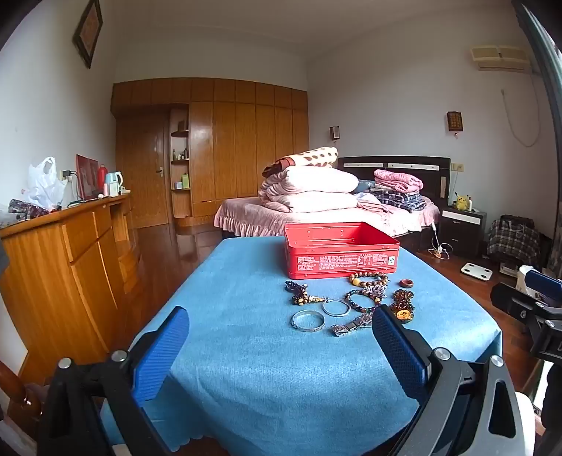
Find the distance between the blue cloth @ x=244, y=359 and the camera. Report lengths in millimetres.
About 234 mm.

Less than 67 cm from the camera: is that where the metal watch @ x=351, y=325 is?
yes

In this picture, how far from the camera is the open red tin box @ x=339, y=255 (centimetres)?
The open red tin box @ x=339, y=255 sits about 43.7 cm away.

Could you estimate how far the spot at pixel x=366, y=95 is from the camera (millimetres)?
Roughly 2875 mm.

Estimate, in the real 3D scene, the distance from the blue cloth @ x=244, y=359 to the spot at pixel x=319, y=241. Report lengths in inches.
approx 18.4 in

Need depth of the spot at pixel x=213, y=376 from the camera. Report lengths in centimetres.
Roughly 21.4 cm.

